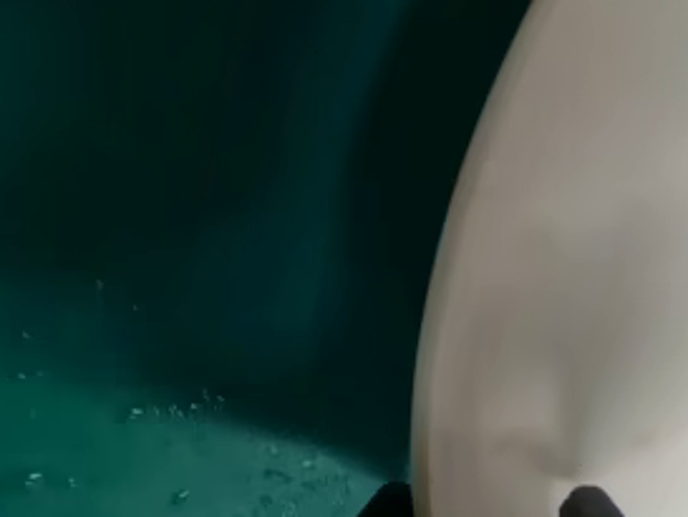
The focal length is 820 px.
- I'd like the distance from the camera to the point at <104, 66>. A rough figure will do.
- 8 centimetres.
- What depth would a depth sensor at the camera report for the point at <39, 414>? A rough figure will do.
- 10 centimetres.
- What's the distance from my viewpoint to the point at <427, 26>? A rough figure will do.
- 8 centimetres.
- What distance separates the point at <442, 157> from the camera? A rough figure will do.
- 8 centimetres.
